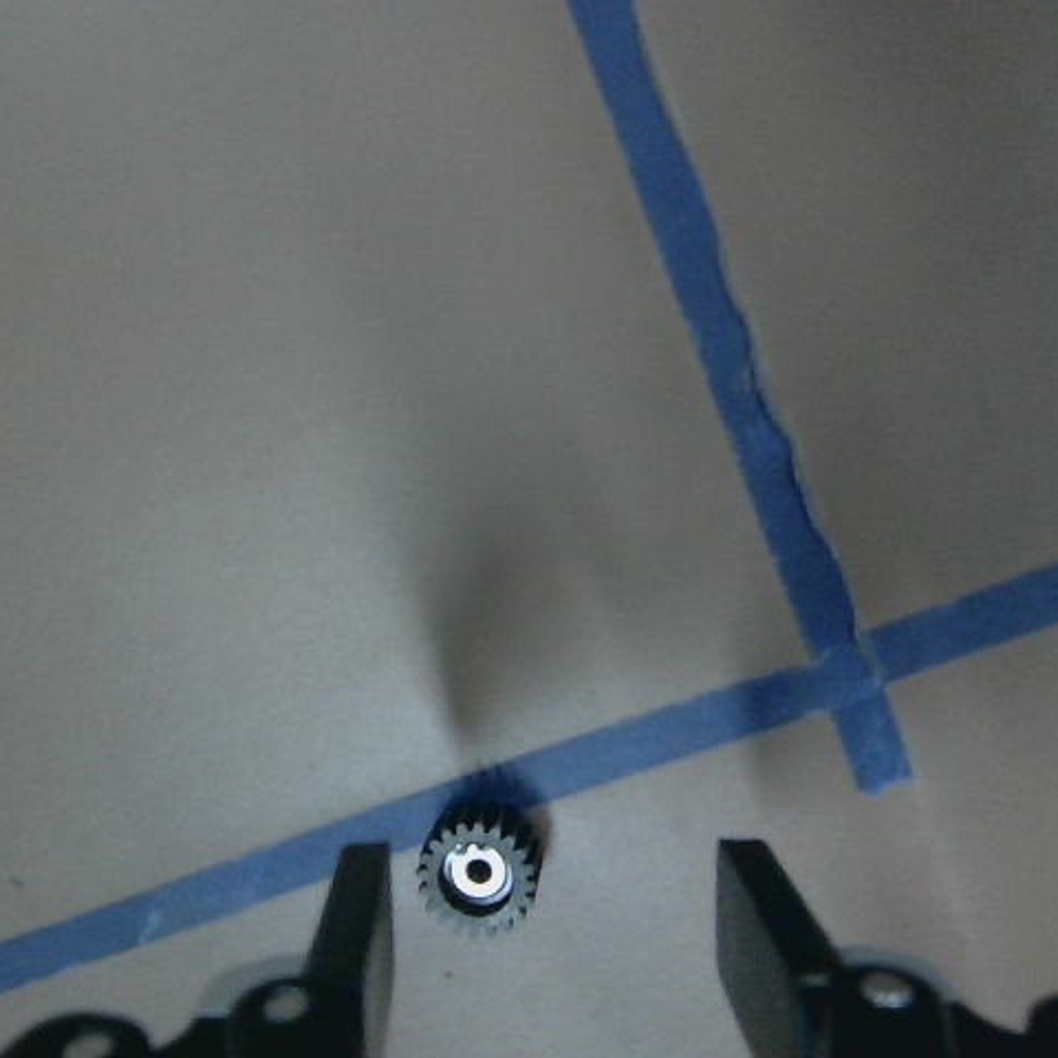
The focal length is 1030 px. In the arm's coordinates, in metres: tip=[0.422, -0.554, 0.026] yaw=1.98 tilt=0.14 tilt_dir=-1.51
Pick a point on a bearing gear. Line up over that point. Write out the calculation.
Bearing gear: at (479, 865)
Going straight down, the gripper lands at: (561, 833)
Error right in the picture ≈ -0.015 m
Error up in the picture ≈ -0.004 m
Picture right, in the arm's axes = (cos(yaw), sin(yaw)) = (cos(1.98), sin(1.98)) = (-0.398, 0.917)
Picture up, in the arm's axes = (-sin(yaw), cos(yaw)) = (-0.917, -0.398)
Move = error right × picture right + error up × picture up = -0.015 × (-0.398, 0.917) + (-0.004) × (-0.917, -0.398) = (0.010, -0.012) m
New position = tip + move = (0.422, -0.554) + (0.010, -0.012) = (0.432, -0.566) m
Length of the move = √(0.010² + (-0.012)²) = 0.016 m
Lined up already (within 0.02 m)? 0.016 < 0.02, so yes
